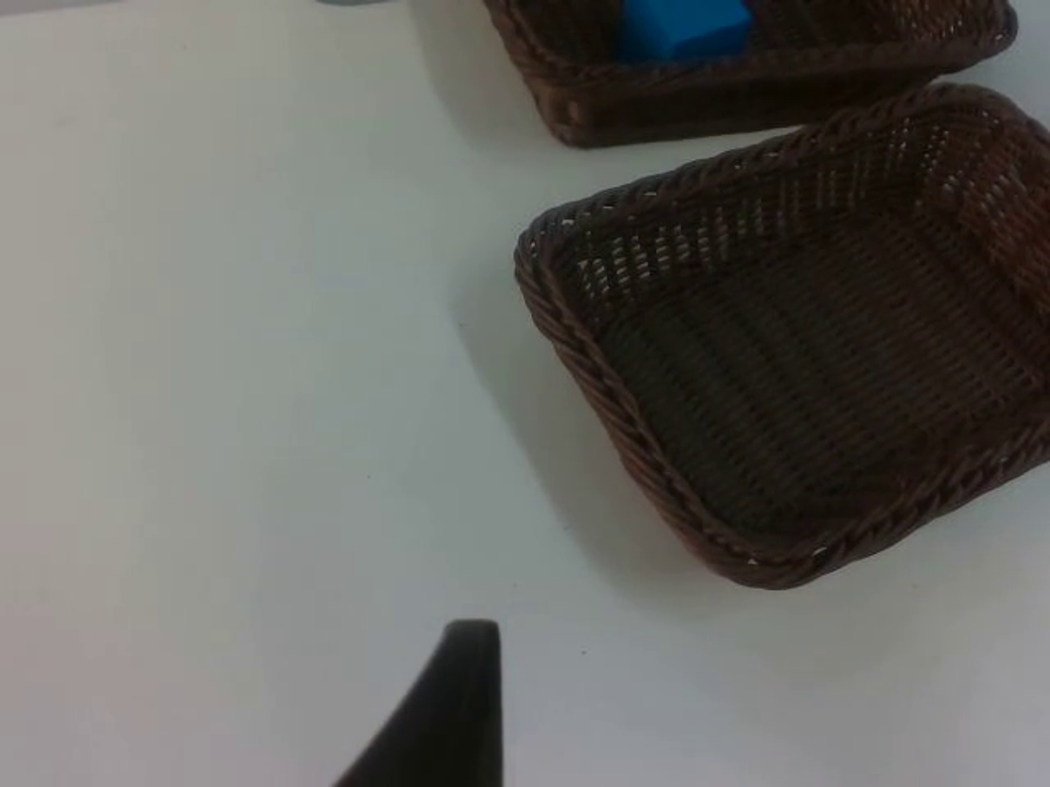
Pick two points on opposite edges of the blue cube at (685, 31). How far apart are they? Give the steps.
Real size ≈ 6.8 cm
Edges: (620, 31), (748, 31)
Apparent size = 748 − 620 = 128 px
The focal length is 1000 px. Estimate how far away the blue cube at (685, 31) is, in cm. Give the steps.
Distance from the camera = focal length × real size ÷ apparent size = 1000 × 6.8 ÷ 128 = 53.1 cm
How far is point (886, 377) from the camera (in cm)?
48.1
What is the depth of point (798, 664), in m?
0.414
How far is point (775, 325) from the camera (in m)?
0.489
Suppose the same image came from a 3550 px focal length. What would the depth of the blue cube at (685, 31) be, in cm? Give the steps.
Distance from the camera = focal length × real size ÷ apparent size = 3550 × 6.8 ÷ 128 = 188.6 cm
